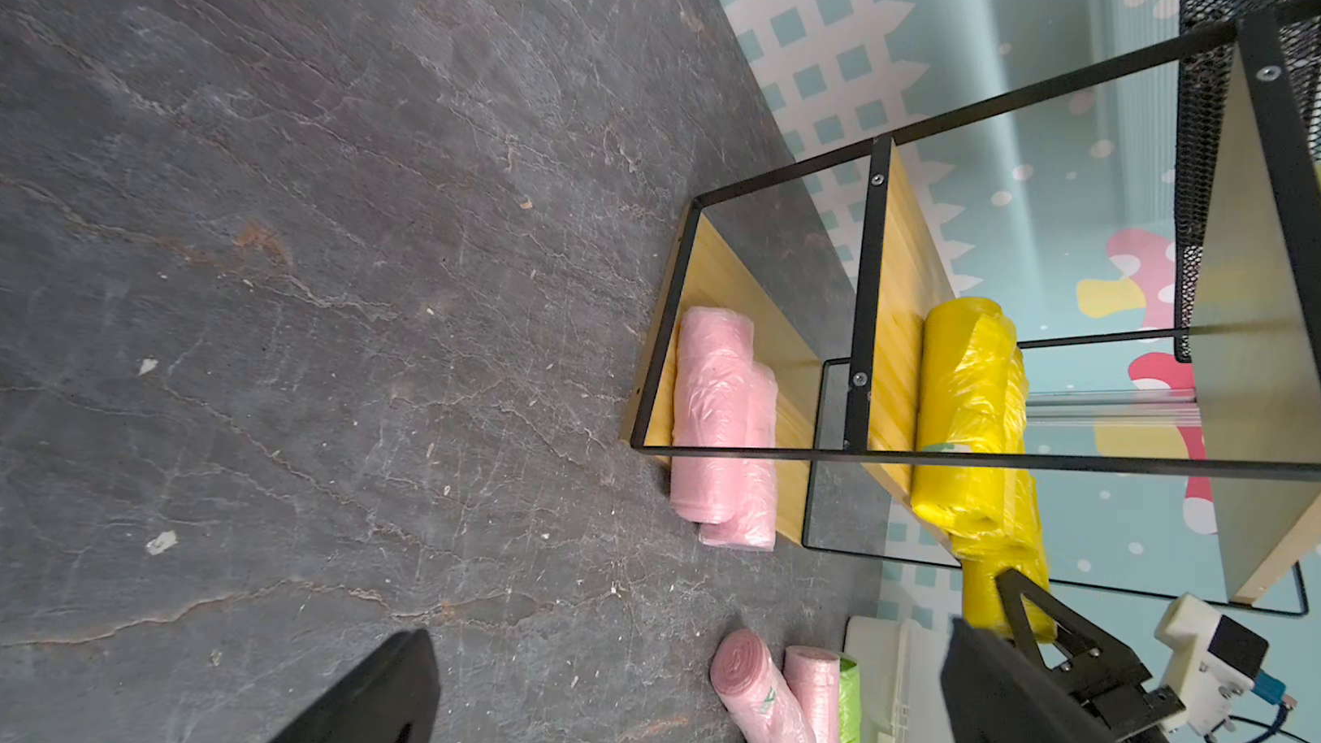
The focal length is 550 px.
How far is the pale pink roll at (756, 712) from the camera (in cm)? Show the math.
Physical size ≈ 4.9 cm
Edge pixels: (737, 723), (790, 693)
Apparent size = √((790 − 737)² + (723 − 693)²) = 61 px
Distance = focal length × physical size ÷ apparent size = 550 × 4.9 ÷ 61 = 44.2 cm
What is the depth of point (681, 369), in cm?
40.6
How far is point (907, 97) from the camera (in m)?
0.585
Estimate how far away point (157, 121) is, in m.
0.201
